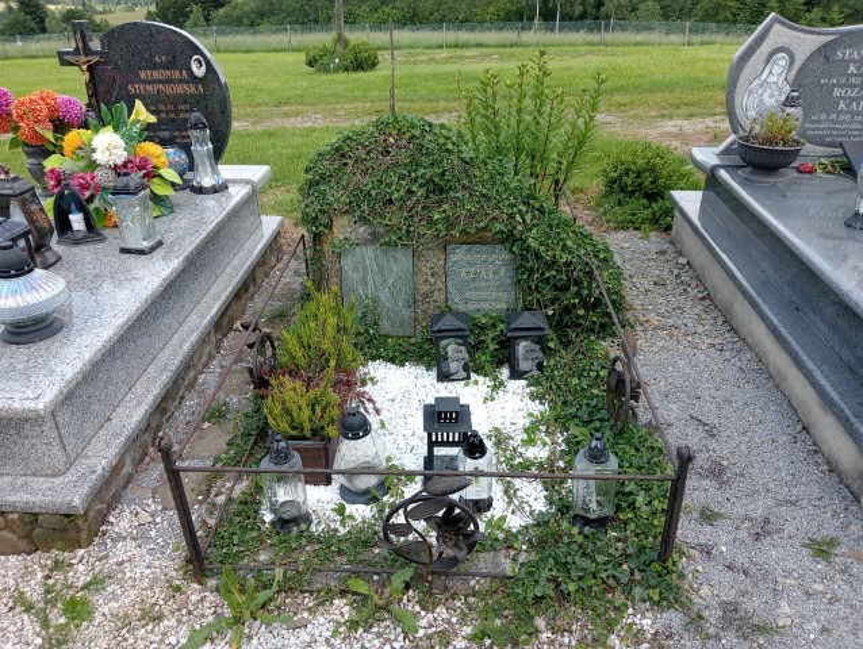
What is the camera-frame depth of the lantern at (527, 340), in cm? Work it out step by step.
Edges: (522, 310), (524, 378)
Actual size across the line of sight ~ 24.8 cm
Apparent size = sqrt((524 - 522)**2 + (378 - 310)**2) = 68 px
Focal length ~ 700 px
Depth = focal length * actual size / apparent size = 700 * 24.8 / 68 = 255.3 cm
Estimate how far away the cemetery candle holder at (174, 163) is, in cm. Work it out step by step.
Edges: (165, 129), (186, 188)
Actual size across the line of sight ~ 29.7 cm
Apparent size = sqrt((186 - 165)**2 + (188 - 129)**2) = 63 px
Depth = focal length * actual size / apparent size = 700 * 29.7 / 63 = 330.0 cm
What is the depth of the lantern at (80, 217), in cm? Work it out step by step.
Edges: (64, 183), (96, 242)
Actual size across the line of sight ~ 26.6 cm
Apparent size = sqrt((96 - 64)**2 + (242 - 183)**2) = 67 px
Depth = focal length * actual size / apparent size = 700 * 26.6 / 67 = 277.9 cm
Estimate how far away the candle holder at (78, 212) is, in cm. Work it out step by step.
Edges: (64, 183), (96, 242)
Actual size across the line of sight ~ 26.7 cm
Apparent size = sqrt((96 - 64)**2 + (242 - 183)**2) = 67 px
Depth = focal length * actual size / apparent size = 700 * 26.7 / 67 = 279.0 cm
